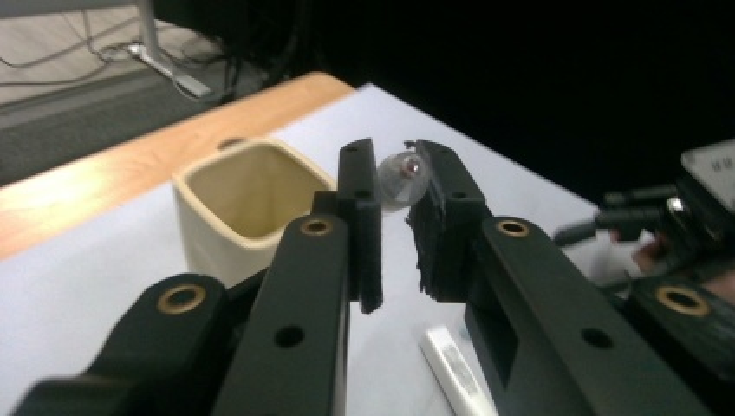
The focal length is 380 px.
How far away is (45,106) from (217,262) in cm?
159.3

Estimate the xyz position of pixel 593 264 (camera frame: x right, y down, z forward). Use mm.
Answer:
(250, 62, 414)

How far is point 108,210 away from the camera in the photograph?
1.123ft

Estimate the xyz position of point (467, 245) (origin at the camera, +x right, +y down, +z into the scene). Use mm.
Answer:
(24, 9, 90)

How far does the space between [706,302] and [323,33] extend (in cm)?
136.6

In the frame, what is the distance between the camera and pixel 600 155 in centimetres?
79.3

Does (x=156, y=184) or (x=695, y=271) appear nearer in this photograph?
(x=695, y=271)

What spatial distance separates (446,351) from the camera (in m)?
0.273

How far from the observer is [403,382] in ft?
0.890

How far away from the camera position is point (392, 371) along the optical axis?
275mm

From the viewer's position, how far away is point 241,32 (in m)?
1.488

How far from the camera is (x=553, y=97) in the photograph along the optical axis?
0.807 m

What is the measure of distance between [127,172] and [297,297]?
39.7 centimetres

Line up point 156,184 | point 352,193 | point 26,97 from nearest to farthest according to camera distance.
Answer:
1. point 352,193
2. point 156,184
3. point 26,97

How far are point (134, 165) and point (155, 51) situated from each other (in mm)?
1534

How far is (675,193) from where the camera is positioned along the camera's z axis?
12.68 inches

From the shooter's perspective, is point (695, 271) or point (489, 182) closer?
point (695, 271)

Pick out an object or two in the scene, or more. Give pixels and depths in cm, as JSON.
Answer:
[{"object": "cup", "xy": [247, 203], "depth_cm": 28.0}]
